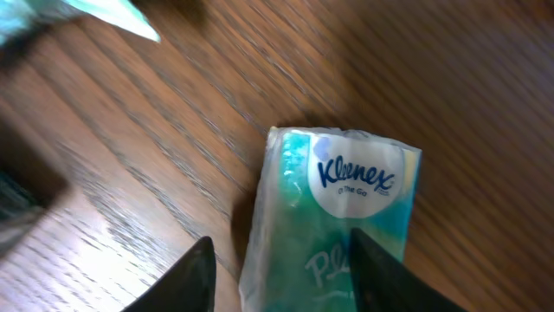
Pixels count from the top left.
**Question:** Once the picture is given a quarter turn to the left, is the green-and-white Kleenex tissue pack located at (338, 182) positioned lower or higher than the small crinkled packet located at (22, 20)?
a: lower
b: higher
**Answer:** b: higher

**Question:** If the small crinkled packet located at (22, 20) were nudged slightly to the left from the camera's view, would the small crinkled packet located at (22, 20) and the green-and-white Kleenex tissue pack located at (338, 182) end up closer together or further apart?
a: further apart
b: closer together
**Answer:** a: further apart

**Question:** Once the picture is rotated 180 degrees, which would have the larger top-origin y pixel value, the green-and-white Kleenex tissue pack located at (338, 182) or the small crinkled packet located at (22, 20)?
a: the green-and-white Kleenex tissue pack
b: the small crinkled packet
**Answer:** b: the small crinkled packet

